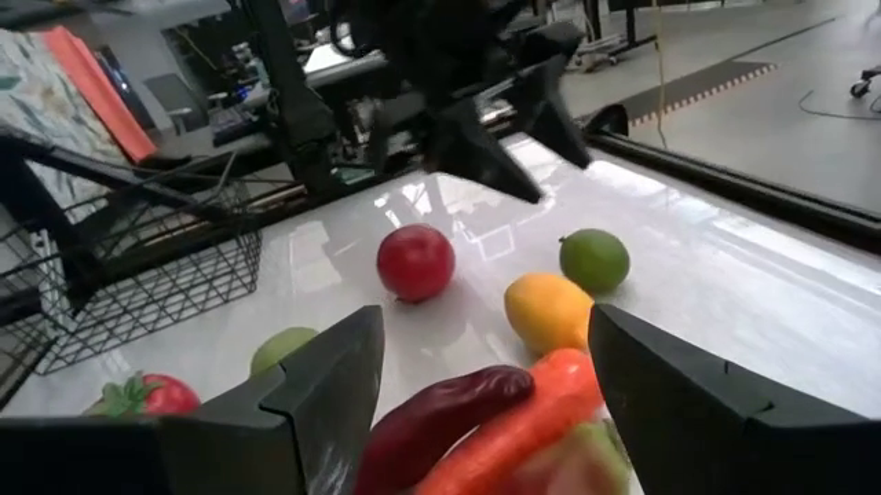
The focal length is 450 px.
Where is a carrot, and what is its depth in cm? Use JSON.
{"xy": [482, 461], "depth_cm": 22.7}
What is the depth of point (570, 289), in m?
0.30
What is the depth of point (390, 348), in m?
0.36
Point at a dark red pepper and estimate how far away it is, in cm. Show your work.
Location: (417, 432)
Edge pixels: (413, 397), (451, 446)
Span in pixels = √((451 − 413)² + (446 − 397)²) = 62 px
Actual span ≈ 3.2 cm
Distance = focal length × actual span ÷ span in pixels = 450 × 3.2 ÷ 62 = 23.2 cm
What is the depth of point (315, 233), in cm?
61.4
